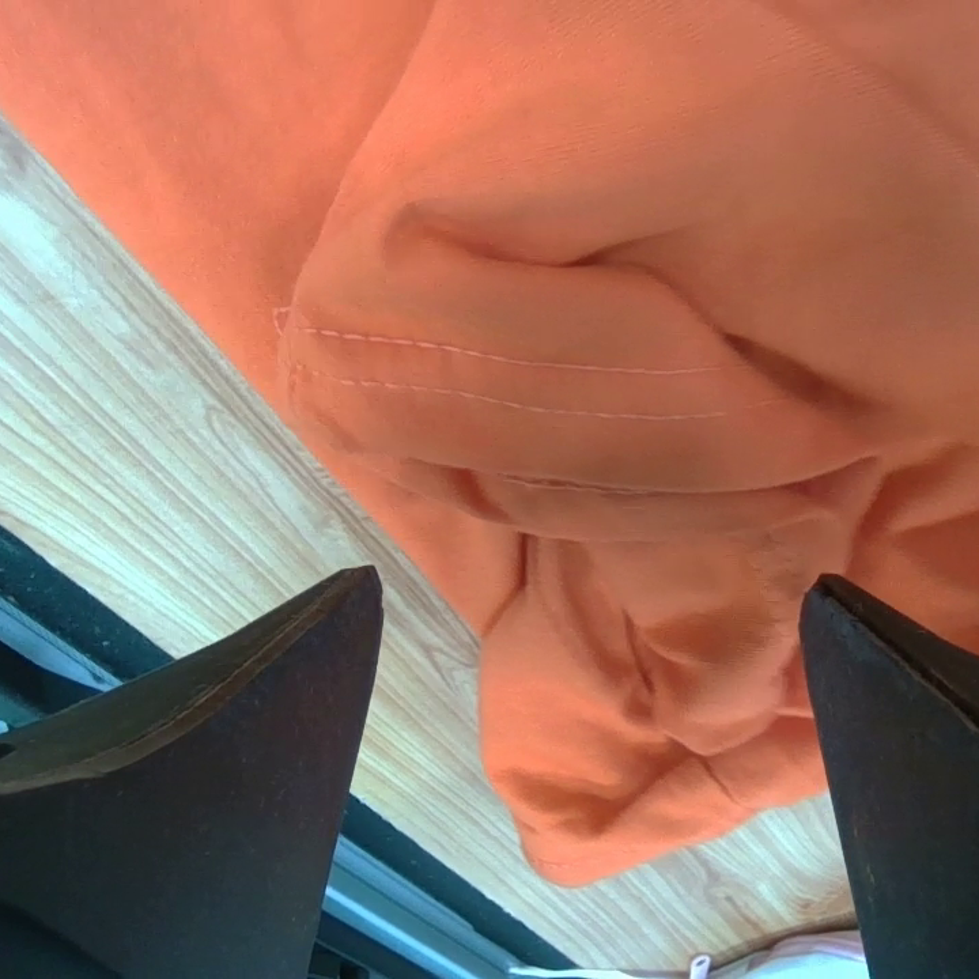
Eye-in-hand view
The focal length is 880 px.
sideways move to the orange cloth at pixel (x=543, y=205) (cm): left: 0.6
